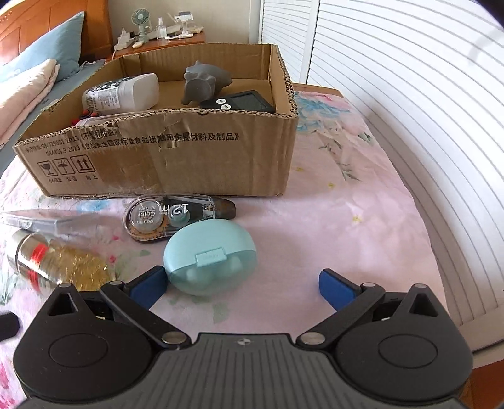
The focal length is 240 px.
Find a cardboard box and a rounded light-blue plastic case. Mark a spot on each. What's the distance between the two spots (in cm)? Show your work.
Cardboard box: pixel (174, 148), depth ~ 14.5 cm
Rounded light-blue plastic case: pixel (210, 256), depth ~ 13.6 cm
Offset across the image ~ 7.3 cm
Depth offset = 14.5 - 13.6 = 0.9 cm
Total distance = sqrt(offset across the image**2 + depth offset**2) = sqrt(7.3**2 + 0.9**2) = 7.4 cm
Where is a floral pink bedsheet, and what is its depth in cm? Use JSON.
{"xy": [345, 215], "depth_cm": 17.9}
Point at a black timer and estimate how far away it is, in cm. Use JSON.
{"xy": [251, 100], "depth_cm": 23.4}
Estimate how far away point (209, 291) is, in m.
0.138
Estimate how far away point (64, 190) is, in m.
0.180
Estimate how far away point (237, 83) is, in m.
0.308
